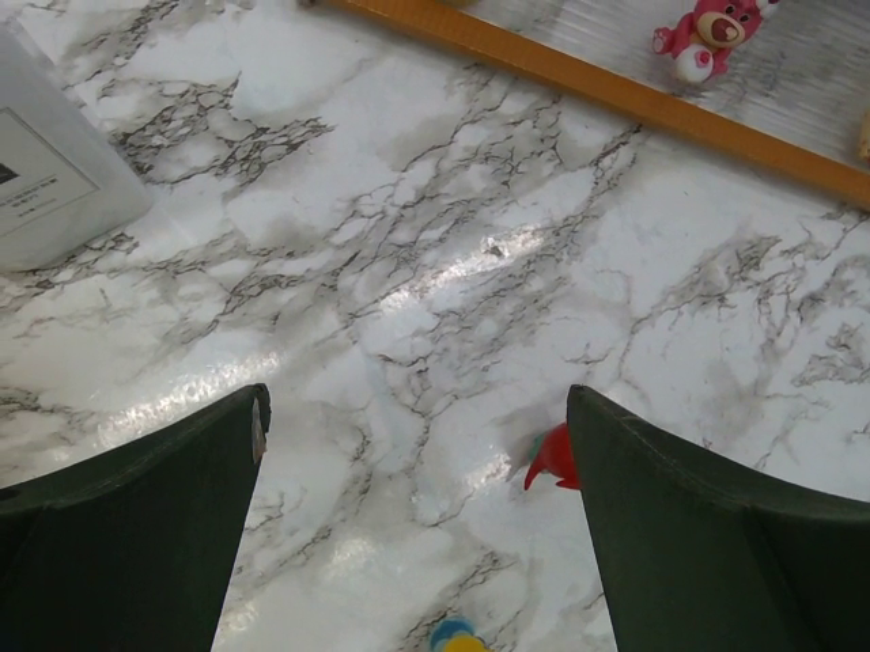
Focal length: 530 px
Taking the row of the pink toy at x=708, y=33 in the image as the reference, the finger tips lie below it.
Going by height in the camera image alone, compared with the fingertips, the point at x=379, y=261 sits higher.
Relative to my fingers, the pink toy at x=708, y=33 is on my right.
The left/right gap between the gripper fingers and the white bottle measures 145 mm to the left.
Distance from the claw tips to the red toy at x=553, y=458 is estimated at 150 mm.
